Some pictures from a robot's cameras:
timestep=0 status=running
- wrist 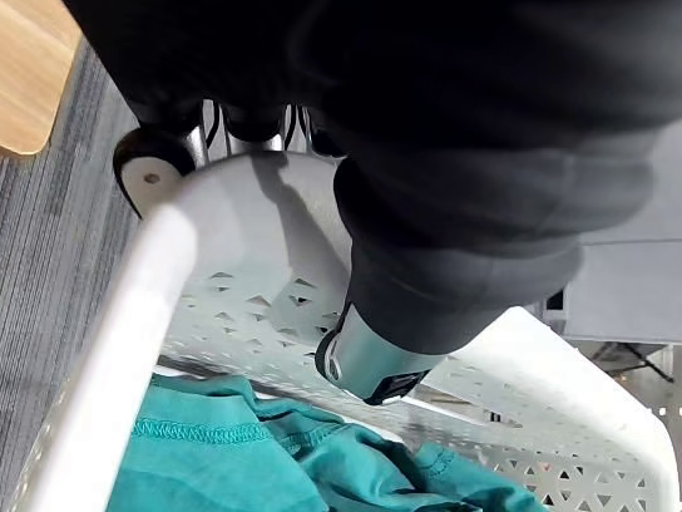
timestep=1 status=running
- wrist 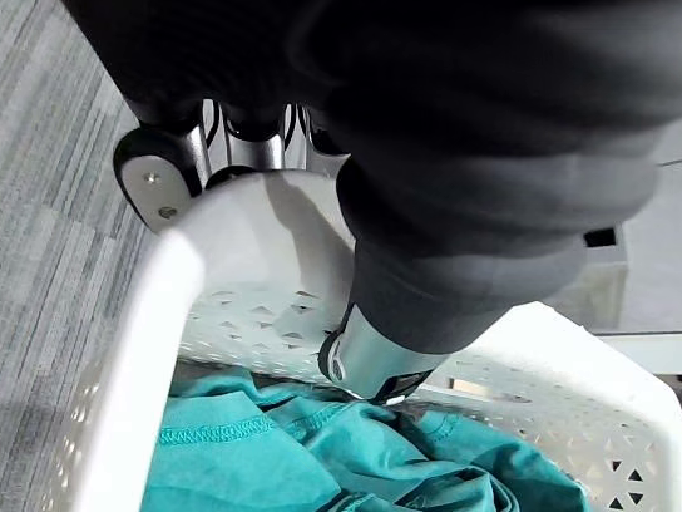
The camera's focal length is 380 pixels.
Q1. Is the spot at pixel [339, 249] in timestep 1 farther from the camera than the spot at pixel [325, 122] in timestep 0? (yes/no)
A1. yes

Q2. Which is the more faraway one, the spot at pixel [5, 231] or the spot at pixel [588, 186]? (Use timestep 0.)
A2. the spot at pixel [5, 231]

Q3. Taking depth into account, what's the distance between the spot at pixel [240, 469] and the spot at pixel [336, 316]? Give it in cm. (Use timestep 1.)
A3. 9.2 centimetres

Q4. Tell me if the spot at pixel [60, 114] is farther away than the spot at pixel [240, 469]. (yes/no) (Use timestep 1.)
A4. yes

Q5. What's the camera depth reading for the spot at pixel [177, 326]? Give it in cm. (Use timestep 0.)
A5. 13.8 centimetres

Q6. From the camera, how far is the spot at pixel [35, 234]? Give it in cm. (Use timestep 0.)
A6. 60.2 centimetres

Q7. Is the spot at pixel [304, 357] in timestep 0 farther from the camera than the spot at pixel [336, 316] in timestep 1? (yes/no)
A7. yes

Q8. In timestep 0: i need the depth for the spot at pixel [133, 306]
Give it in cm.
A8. 7.5 centimetres

